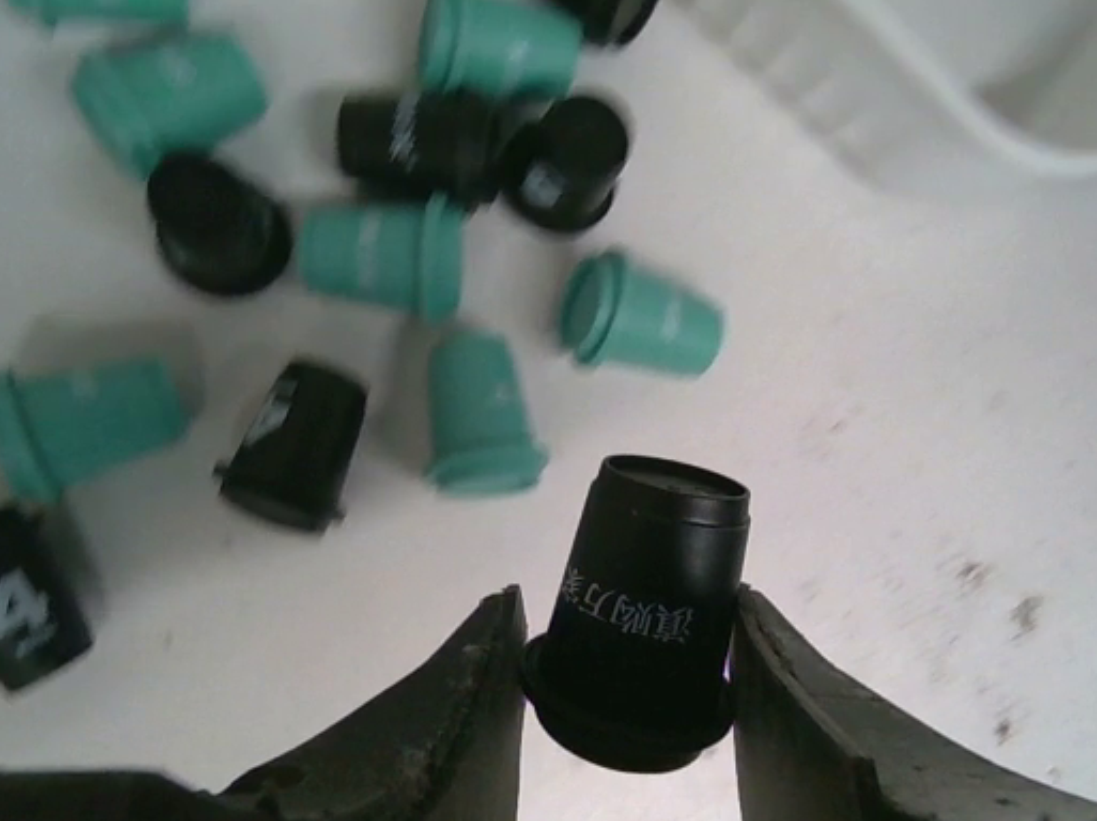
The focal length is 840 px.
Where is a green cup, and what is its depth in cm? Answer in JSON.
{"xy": [495, 45], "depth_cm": 23.8}
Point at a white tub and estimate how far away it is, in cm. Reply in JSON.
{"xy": [946, 80], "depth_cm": 22.3}
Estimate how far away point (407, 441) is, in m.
0.254
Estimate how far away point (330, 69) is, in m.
0.254
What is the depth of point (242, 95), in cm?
23.0
